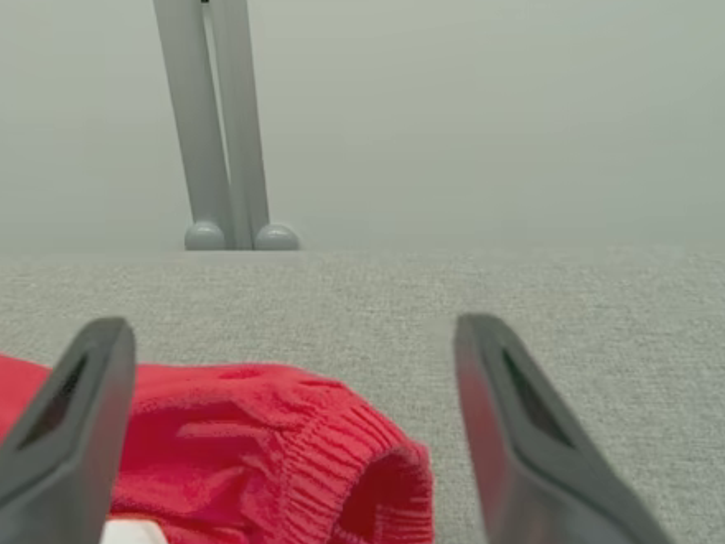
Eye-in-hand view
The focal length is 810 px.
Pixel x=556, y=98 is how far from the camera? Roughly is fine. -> approximately 66cm
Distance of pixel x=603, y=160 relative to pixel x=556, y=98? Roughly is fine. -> approximately 7cm
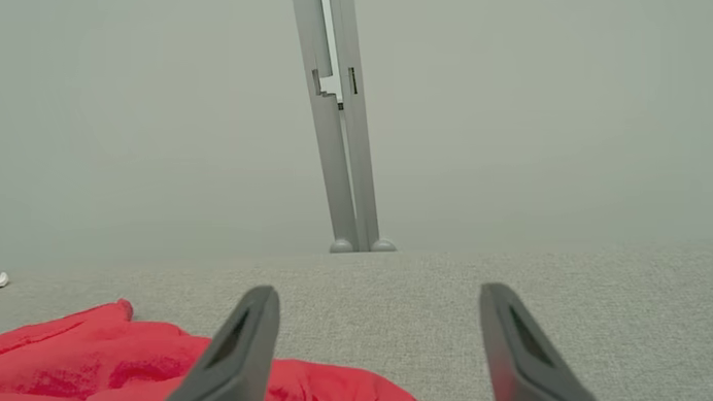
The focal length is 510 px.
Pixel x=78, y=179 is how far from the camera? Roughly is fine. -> approximately 86cm
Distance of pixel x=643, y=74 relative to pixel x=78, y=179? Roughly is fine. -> approximately 86cm
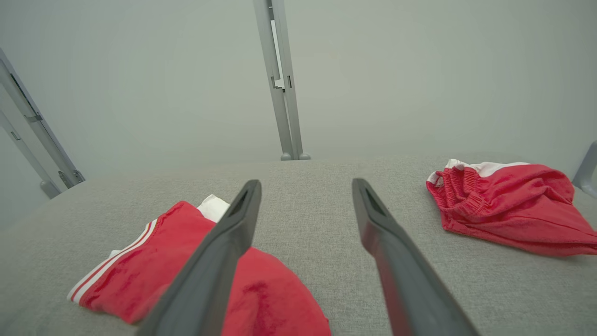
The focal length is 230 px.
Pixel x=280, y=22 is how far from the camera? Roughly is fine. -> approximately 63cm
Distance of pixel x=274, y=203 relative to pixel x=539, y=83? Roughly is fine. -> approximately 78cm
